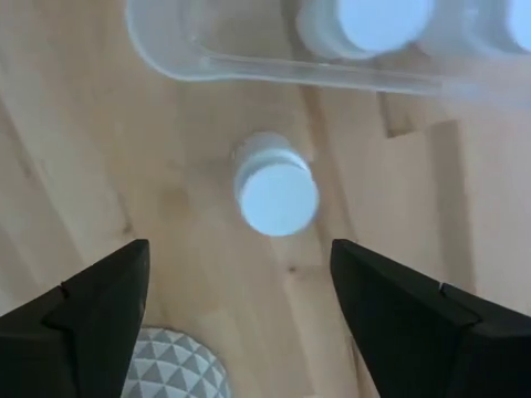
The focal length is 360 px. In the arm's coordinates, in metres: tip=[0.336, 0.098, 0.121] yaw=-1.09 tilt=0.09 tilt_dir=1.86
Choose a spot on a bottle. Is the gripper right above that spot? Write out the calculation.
Bottle: pixel (278, 197)
Where the gripper would land: (249, 187)
Error right in the image ≈ 0.014 m
Error up in the image ≈ -0.005 m
Image right, in the arm's axes = (cos(yaw), sin(yaw)) = (cos(-1.09), sin(-1.09)) = (0.462, -0.887)
Image up, in the arm's axes = (-sin(yaw), cos(yaw)) = (0.887, 0.462)
Move = error right × image right + error up × image up = 0.014 × (0.462, -0.887) + (-0.005) × (0.887, 0.462) = (0.002, -0.015) m
New position = tip + move = (0.336, 0.098) + (0.002, -0.015) = (0.338, 0.083) m
Distance to move = √(0.002² + (-0.015)²) = 0.015 m
Lined up (within 0.02 m)? 0.015 < 0.02, so yes
